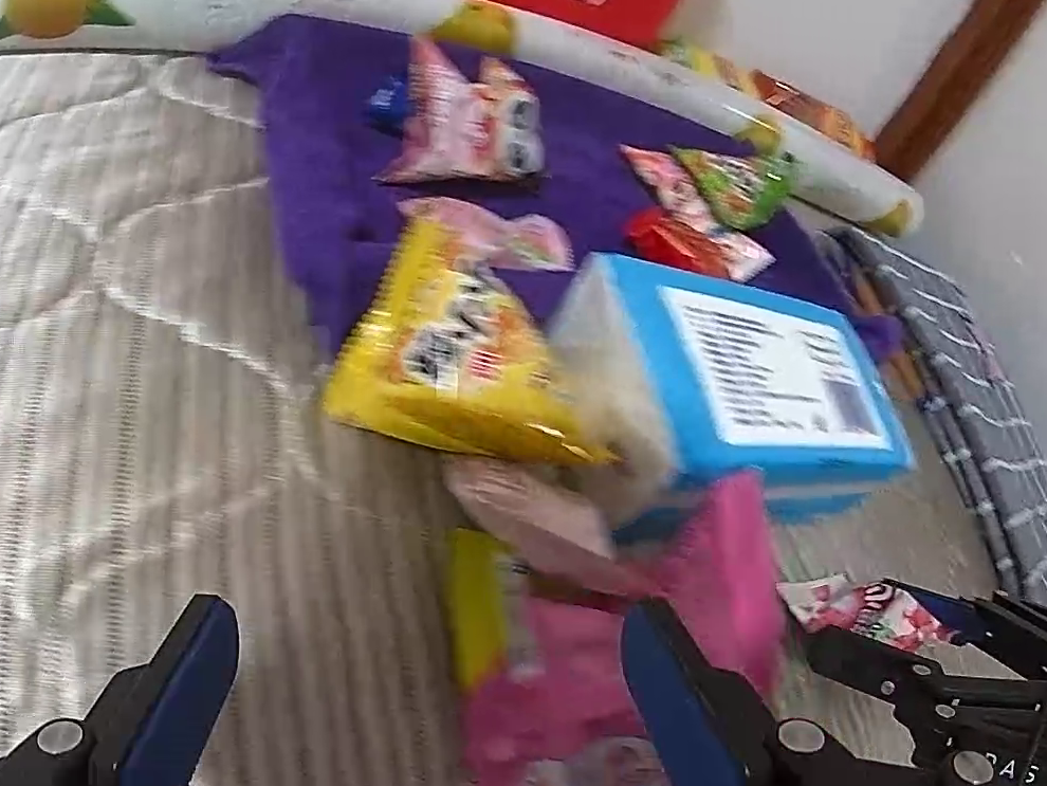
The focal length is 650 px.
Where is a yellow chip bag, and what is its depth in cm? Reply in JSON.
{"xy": [449, 363], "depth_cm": 19.1}
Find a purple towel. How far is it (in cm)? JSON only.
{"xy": [314, 71], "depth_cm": 26.4}
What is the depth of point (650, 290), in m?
0.213
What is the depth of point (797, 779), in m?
0.062
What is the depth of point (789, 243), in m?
0.371
